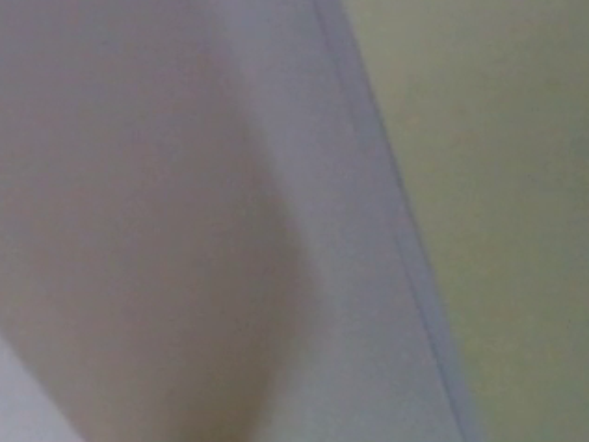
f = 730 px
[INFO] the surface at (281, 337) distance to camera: 7.0 cm.
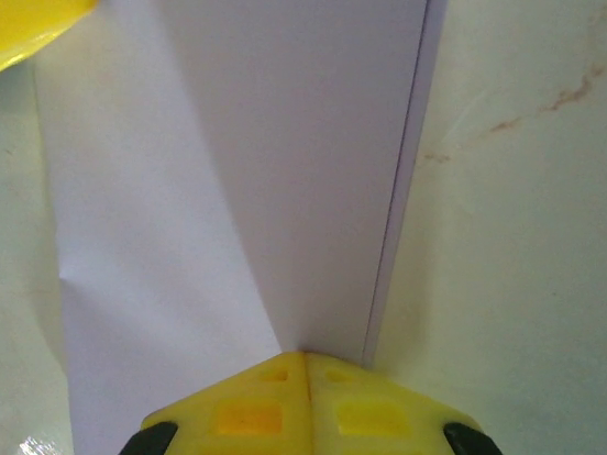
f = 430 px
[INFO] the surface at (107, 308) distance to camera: 12.3 cm.
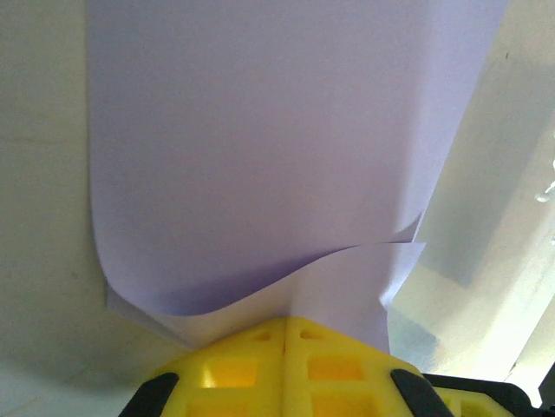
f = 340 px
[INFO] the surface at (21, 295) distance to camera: 4.9 cm.
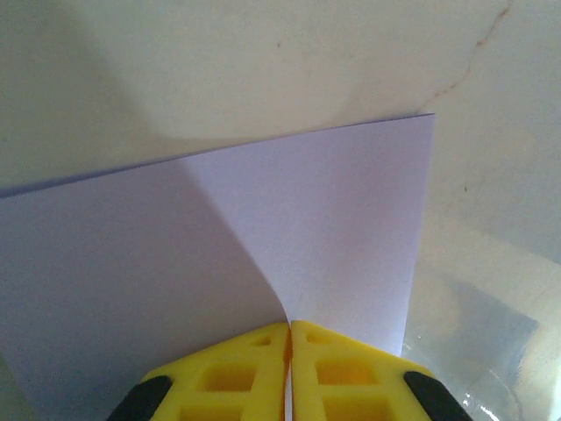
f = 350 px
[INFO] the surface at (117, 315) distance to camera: 6.6 cm.
